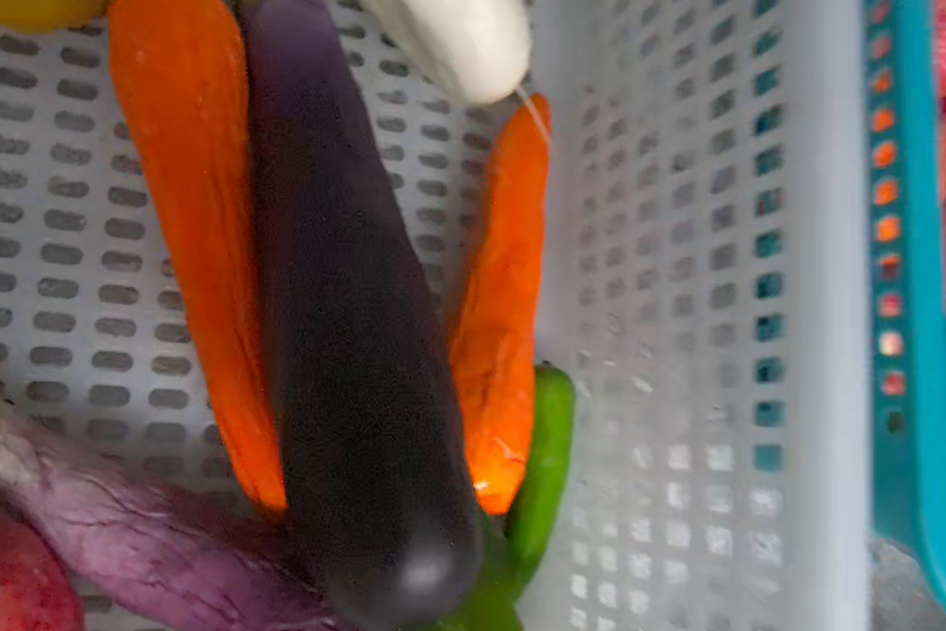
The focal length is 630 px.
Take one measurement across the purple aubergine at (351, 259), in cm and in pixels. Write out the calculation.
Physical span: about 4.0 cm
Edge pixels: (261, 279), (411, 246)
Span in pixels = sqrt((411 - 261)^2 + (279 - 246)^2) = 154 px
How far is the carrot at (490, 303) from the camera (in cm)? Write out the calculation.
Physical span: about 2.4 cm
Edge pixels: (458, 302), (536, 306)
Span in pixels = sqrt((536 - 458)^2 + (306 - 302)^2) = 78 px
Distance from the camera = focal length * physical span / span in pixels = 630 * 2.4 / 78 = 19.4 cm
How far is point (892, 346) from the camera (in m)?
0.17
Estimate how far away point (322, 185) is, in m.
0.17
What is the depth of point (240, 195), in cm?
17.6
